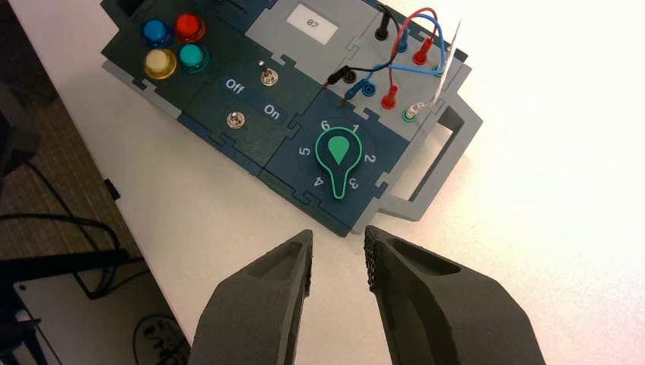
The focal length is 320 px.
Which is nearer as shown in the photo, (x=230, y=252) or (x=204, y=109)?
(x=204, y=109)

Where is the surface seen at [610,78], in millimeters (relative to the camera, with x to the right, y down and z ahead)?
(368, -133, 404)

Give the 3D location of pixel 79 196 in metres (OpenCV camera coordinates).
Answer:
(-0.866, 0.044, 1.165)

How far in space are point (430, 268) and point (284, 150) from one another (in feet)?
0.76

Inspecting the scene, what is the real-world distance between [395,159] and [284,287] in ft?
0.79

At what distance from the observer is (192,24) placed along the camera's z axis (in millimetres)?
320

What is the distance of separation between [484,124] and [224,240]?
0.35 meters

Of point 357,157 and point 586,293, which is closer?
point 357,157

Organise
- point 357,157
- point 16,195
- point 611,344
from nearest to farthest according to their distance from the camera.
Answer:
point 357,157, point 611,344, point 16,195

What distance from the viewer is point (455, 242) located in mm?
377

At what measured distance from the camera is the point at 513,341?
0.07 metres

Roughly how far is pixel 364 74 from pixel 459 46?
0.18 meters

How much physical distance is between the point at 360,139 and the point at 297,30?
0.428 feet

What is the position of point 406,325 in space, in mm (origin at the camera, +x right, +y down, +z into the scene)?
(29, 46, 104)

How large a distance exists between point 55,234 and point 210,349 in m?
1.46

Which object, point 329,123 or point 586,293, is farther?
point 586,293

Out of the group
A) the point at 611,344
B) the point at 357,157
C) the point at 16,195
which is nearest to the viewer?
the point at 357,157

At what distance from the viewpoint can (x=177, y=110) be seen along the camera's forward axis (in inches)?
12.46

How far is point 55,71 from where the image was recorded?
0.42 meters

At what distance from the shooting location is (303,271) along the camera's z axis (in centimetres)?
9.9

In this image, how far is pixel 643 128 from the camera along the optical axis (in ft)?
1.29

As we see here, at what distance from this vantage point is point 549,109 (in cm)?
39.9

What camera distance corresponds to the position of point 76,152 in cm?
119.2
